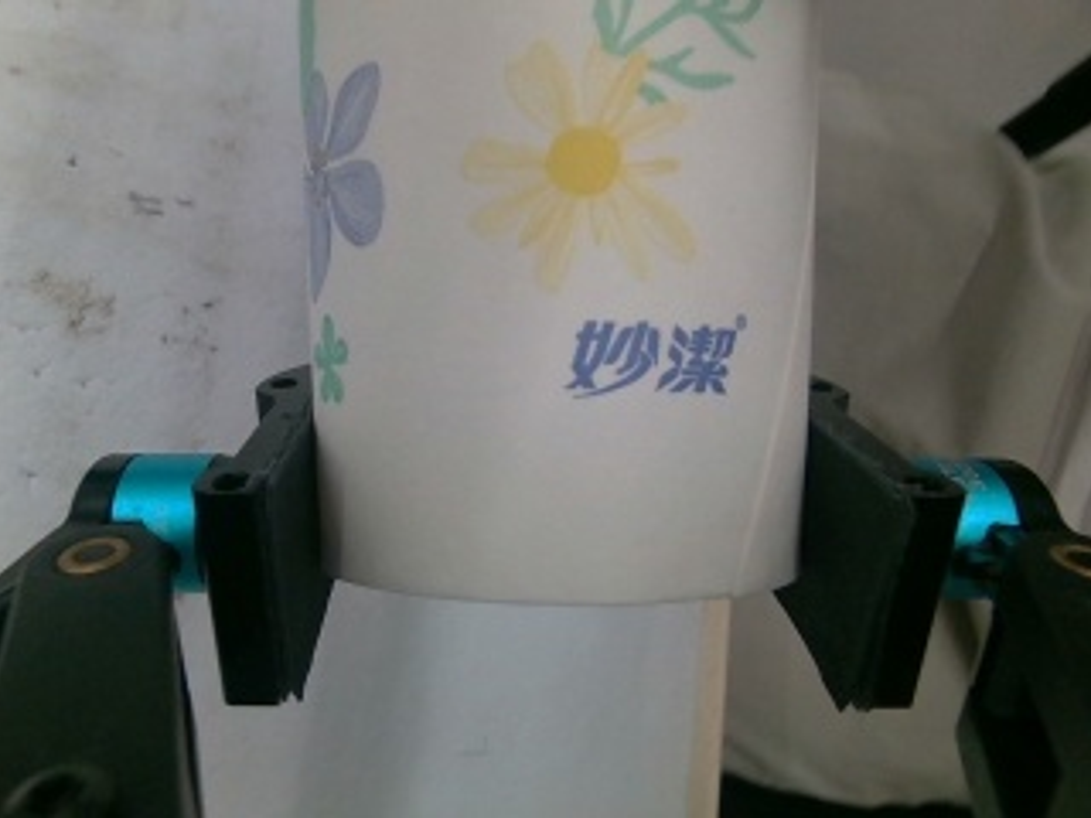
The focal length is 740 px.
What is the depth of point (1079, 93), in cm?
45.2
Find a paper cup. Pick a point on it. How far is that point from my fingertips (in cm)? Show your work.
Where the fingertips would meet: pixel (540, 457), depth ≈ 11.4 cm
Paper cup: pixel (560, 144), depth ≈ 5.5 cm
Forward = object depth - fingertip depth = 5.5 - 11.4 = -5.9 cm
Right of the fingertips ≈ -0.3 cm
Down from the fingertips ≈ -2.7 cm
Straight-line distance = √(forward² + right² + down²) = √((-5.9)² + (-0.3)² + (-2.7)²) = 6.5 cm
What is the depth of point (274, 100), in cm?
19.9
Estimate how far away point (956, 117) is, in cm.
36.2
